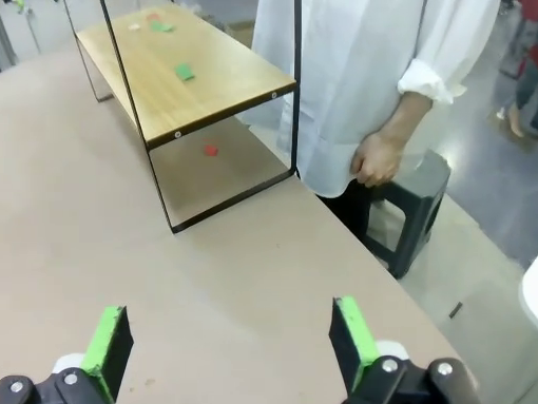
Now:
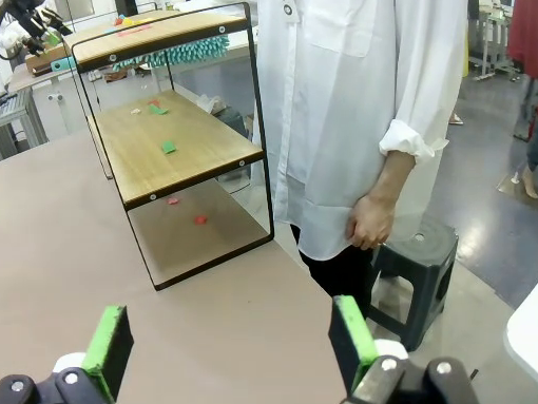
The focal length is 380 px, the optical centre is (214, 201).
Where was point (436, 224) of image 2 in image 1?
[432, 156]
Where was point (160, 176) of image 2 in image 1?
[183, 109]
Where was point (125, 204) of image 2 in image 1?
[146, 143]
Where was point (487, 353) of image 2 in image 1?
[471, 286]
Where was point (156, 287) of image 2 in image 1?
[173, 229]
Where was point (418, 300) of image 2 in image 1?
[409, 229]
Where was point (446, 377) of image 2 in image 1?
on the gripper
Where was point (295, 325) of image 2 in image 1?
[327, 272]
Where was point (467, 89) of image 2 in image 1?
hidden
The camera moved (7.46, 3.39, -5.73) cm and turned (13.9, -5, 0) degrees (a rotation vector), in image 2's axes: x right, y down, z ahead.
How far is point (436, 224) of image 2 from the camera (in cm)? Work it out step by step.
Same point in image 1: (432, 156)
Lens distortion: too large to triangulate
Depth by eye: about 112.1 cm
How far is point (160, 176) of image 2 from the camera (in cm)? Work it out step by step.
Same point in image 1: (183, 109)
Lens distortion: small
With the camera's turn undone = (183, 109) rotated by (-13.9, 5, 0) degrees = (217, 203)
Shift in x = 217 - 160 = 57 px
Pixels from centre = 217 - 214 = 3 px
Depth = (focal length * move right - pixels from centre * move ahead) / shift = (380 * 7.46 - 3 * (-5.73)) / 57 = (2834.8 - (-17.19)) / 57 = 2851.99 / 57 = 50.0 cm
